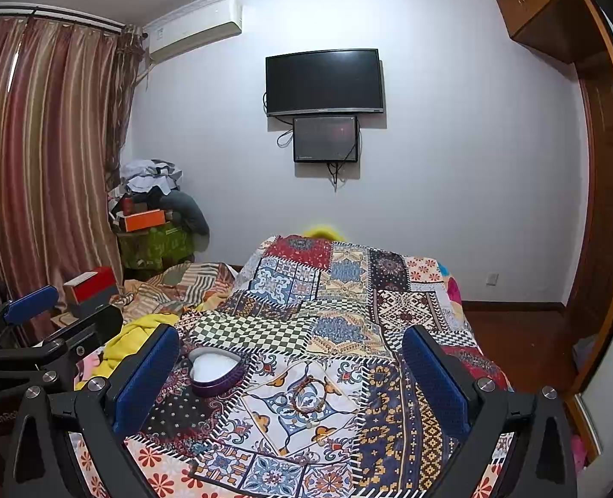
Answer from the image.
Q: Looking at this photo, would you say point 165,197 is nearer to the camera than point 475,151?
A: No.
Q: Say whether point 208,359 is located less than 0.9 m from the camera that shot this.
A: Yes.
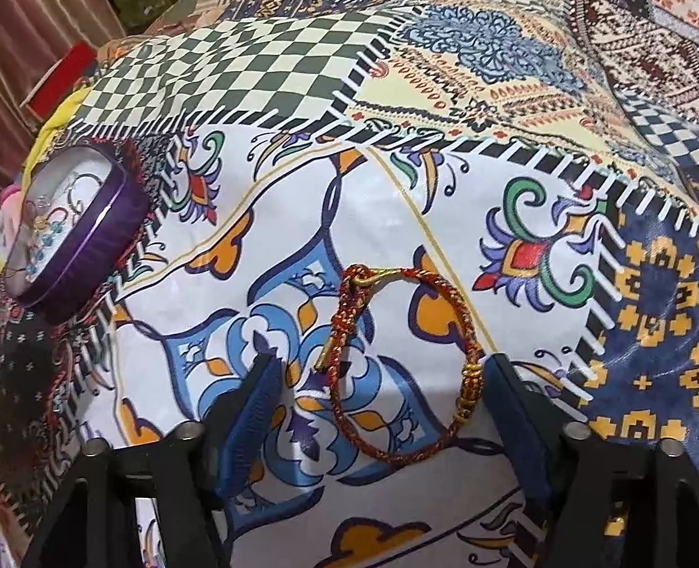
Q: Looking at this photo, would you say point 378,420 is nearer to the camera than point 316,67?
A: Yes.
Q: Say whether point 307,319 is located less than 0.3 m from the camera that shot this.
A: Yes.
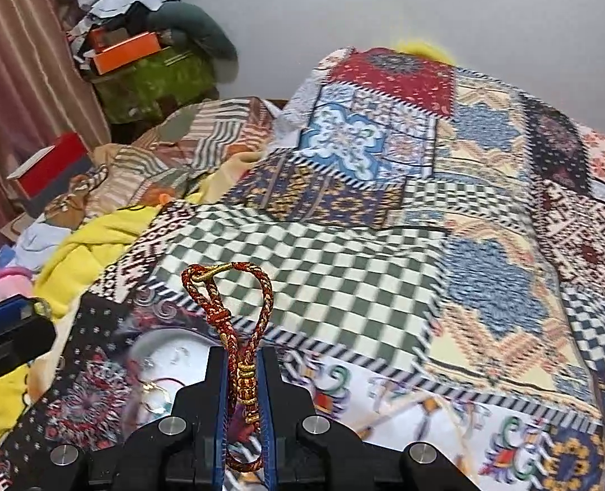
Q: Looking at this photo, would you say point 280,213 is nearer to the camera than point 141,299?
A: No.
Q: Say whether point 351,10 is located less than 2.6 m from the camera that shot this.
A: Yes.
